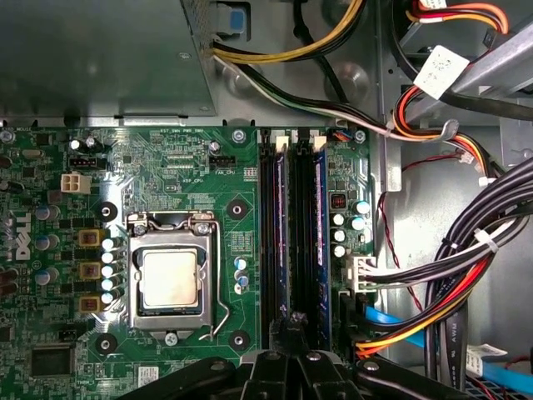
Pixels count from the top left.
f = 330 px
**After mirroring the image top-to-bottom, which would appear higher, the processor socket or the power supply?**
The processor socket.

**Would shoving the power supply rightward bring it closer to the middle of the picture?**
Yes.

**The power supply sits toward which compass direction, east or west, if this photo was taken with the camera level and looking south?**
East.

